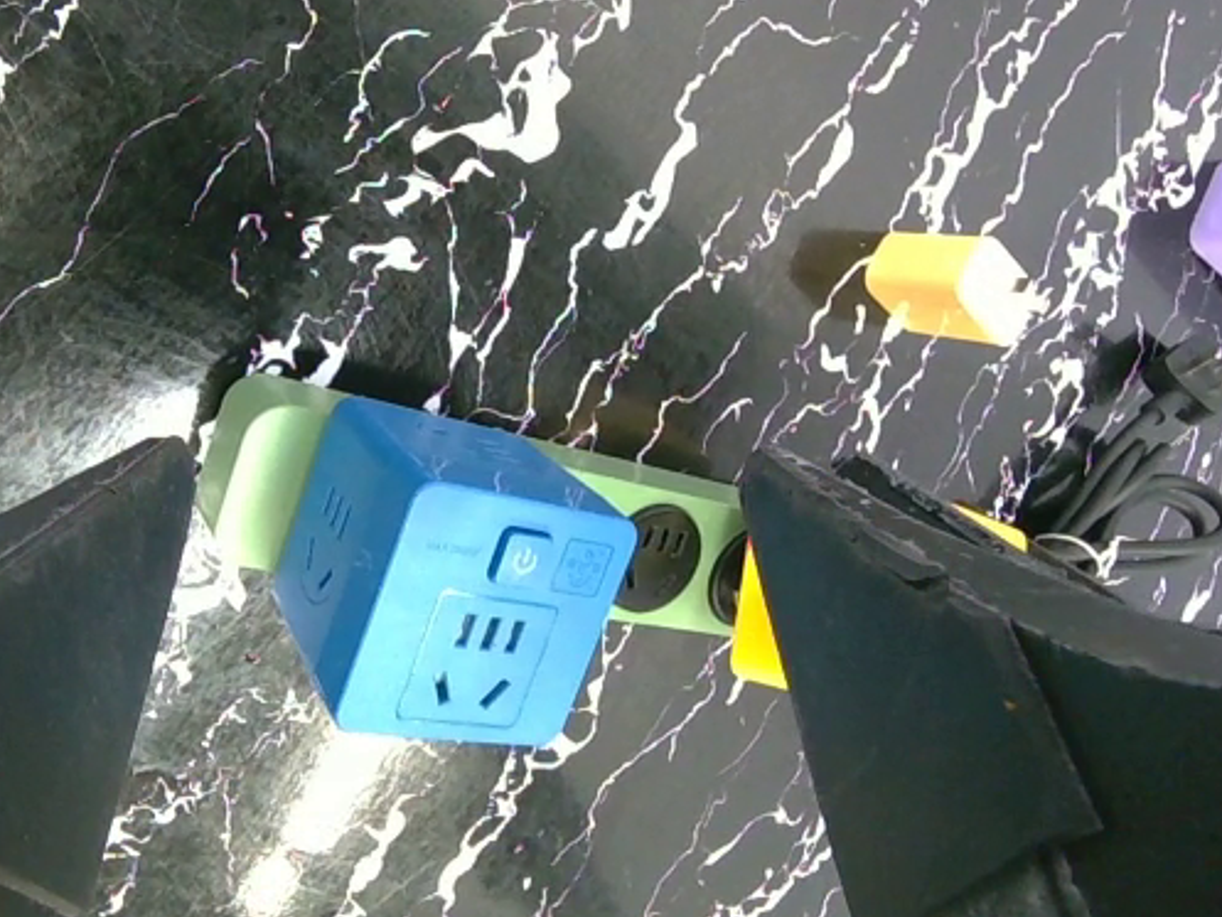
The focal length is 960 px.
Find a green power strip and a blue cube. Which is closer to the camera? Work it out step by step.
Green power strip: pixel (271, 419), depth ≈ 24.3 cm
Blue cube: pixel (453, 566), depth ≈ 20.4 cm
Comparison: 20.4 < 24.3
Answer: blue cube
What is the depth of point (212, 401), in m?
0.267
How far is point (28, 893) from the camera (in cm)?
9.7
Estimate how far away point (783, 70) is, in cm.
33.8
